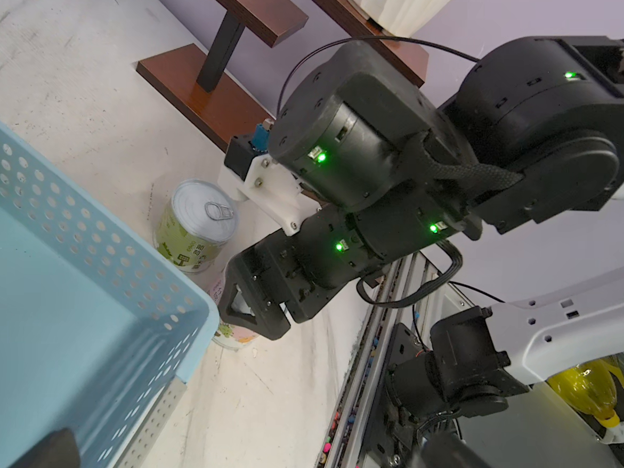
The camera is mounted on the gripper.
Q: Between the surface at (235, 182) and the surface at (396, 443), how much farther out is the latter in m?
A: 0.124 meters
Q: What's the distance to the green tin at (196, 227) from the camera position in m?
A: 0.341 meters
Q: The surface at (548, 202) — depth in m?
A: 0.209 meters
Q: Estimate the distance from the camera to the surface at (486, 364). In m, please.
A: 0.372 meters
Q: How far into the scene is the surface at (64, 96), counting from the camera in m?
A: 0.395 meters
Q: How far would I have to move to get from the surface at (548, 202) to the green tin at (196, 227) in a straight line in m?
A: 0.269 meters
Q: What depth does the camera see the surface at (535, 161) at in m?
A: 0.191 meters
